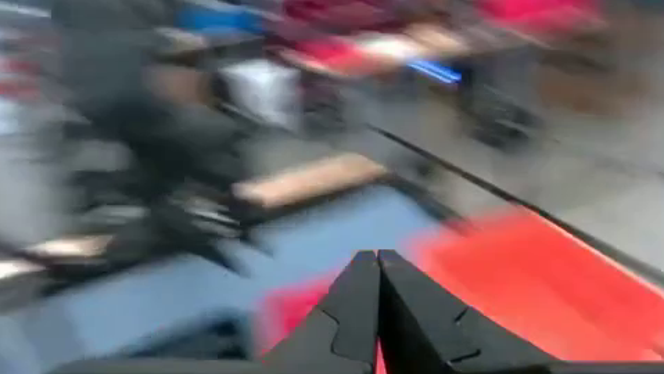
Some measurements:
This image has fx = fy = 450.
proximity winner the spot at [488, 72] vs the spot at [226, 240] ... The spot at [226, 240].
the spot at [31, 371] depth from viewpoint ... 45.8cm.
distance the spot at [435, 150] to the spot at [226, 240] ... 279.5cm.
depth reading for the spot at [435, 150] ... 304.4cm.
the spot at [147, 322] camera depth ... 50.2cm.
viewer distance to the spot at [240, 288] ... 52.9cm.
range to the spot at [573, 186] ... 230.6cm.
